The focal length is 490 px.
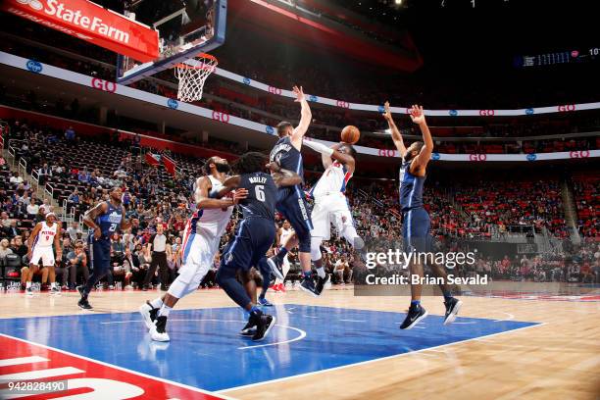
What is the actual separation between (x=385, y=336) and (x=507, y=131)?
35290mm

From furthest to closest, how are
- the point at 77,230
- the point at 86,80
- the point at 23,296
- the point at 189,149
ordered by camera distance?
the point at 189,149, the point at 86,80, the point at 77,230, the point at 23,296

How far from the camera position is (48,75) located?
20.6 m

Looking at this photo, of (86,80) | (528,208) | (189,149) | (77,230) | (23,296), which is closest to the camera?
(23,296)

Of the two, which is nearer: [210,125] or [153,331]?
[153,331]

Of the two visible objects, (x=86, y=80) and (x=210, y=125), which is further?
(x=210, y=125)

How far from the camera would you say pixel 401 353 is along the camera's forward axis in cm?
434

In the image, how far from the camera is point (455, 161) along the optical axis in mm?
34906

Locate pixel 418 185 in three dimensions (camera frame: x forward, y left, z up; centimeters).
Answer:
(568, -138, 17)

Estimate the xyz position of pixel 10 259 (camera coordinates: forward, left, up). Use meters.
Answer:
(11.66, 6.95, -1.42)

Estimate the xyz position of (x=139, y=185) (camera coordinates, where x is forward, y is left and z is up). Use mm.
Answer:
(19359, 6382, 566)

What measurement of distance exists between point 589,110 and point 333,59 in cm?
1907

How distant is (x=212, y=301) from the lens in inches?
394

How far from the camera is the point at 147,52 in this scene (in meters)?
9.10

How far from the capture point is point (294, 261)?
16.7 meters

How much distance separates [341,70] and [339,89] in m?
2.27

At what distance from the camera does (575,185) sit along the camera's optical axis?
34219 millimetres

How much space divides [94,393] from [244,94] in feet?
101

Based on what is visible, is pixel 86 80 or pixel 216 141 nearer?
pixel 86 80

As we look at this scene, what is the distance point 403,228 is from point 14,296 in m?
8.46

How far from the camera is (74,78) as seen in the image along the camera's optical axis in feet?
69.6

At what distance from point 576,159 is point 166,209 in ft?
95.4

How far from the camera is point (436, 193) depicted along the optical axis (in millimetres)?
36625
